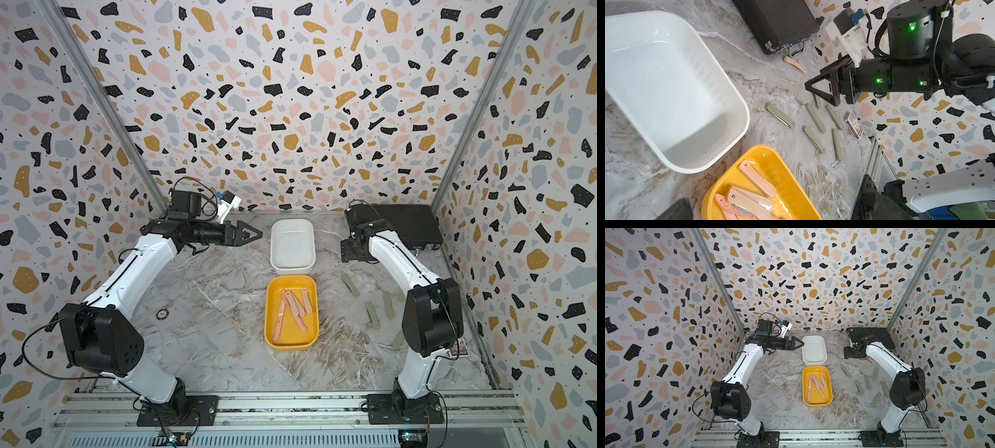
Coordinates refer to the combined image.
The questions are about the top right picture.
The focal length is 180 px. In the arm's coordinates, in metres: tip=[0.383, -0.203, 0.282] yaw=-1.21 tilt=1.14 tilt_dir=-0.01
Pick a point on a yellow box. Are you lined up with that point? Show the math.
Yellow box: at (809, 218)
Where the gripper would land if lowered straight down: (671, 216)
Gap right in the image ≈ 0.252 m
Gap up in the image ≈ -0.001 m
Image right, in the arm's axes = (cos(yaw), sin(yaw)) = (cos(-1.21), sin(-1.21)) = (0.353, -0.936)
Image up, in the arm's axes = (-sin(yaw), cos(yaw)) = (0.936, 0.353)
Move = gap right * image right + gap up * image up = 0.252 * (0.353, -0.936) + (-0.001) * (0.936, 0.353) = (0.088, -0.236) m
Goal = tip + move = (0.383, -0.203) + (0.088, -0.236) = (0.471, -0.439) m
Length of the move = sqrt(0.088^2 + (-0.236)^2) = 0.252 m
Lined up (within 0.02 m)? 0.252 >= 0.02, so no
